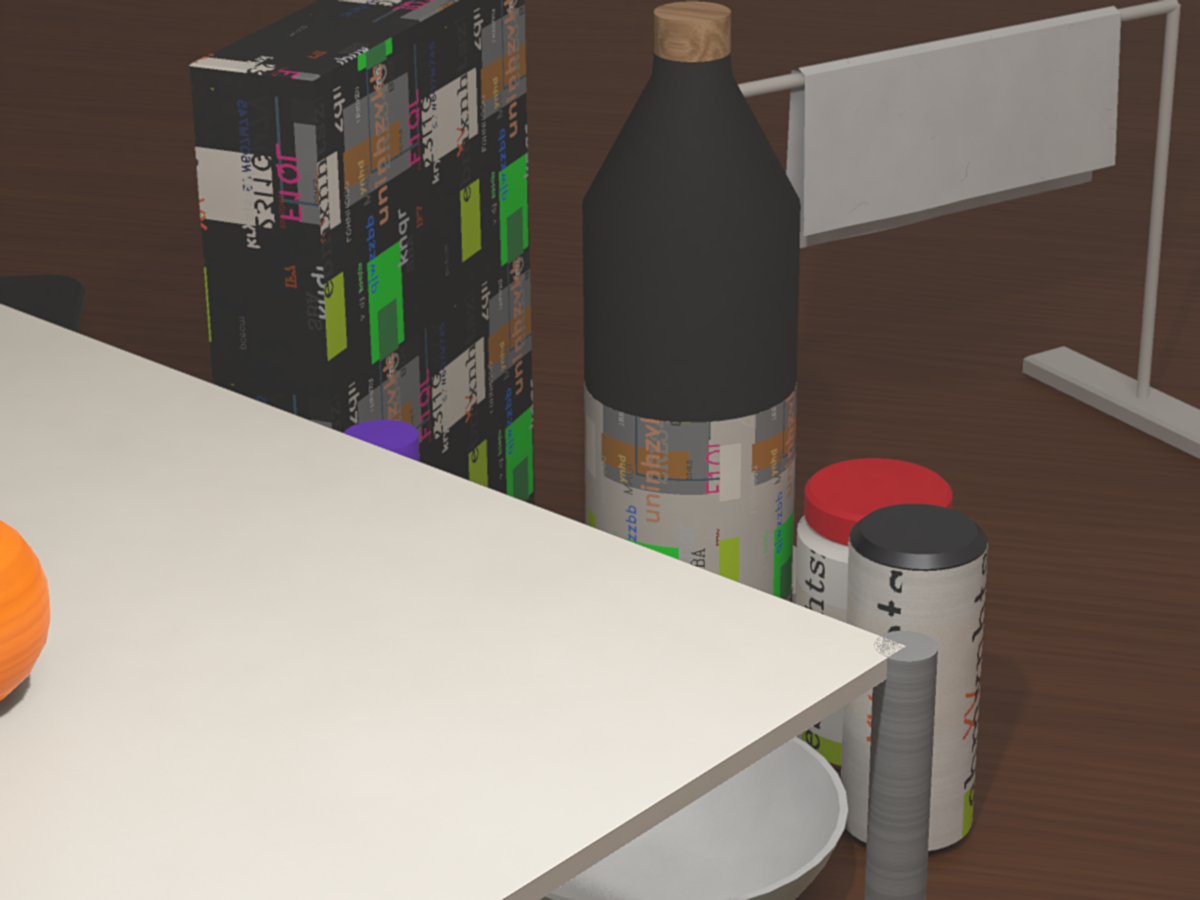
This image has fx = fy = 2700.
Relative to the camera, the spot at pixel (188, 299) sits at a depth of 164 cm.
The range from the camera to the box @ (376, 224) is 114 cm.
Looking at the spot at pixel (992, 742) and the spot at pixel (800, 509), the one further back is the spot at pixel (800, 509).
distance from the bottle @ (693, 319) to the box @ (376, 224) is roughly 16 cm
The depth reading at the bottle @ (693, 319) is 106 cm.
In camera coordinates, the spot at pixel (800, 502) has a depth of 137 cm.
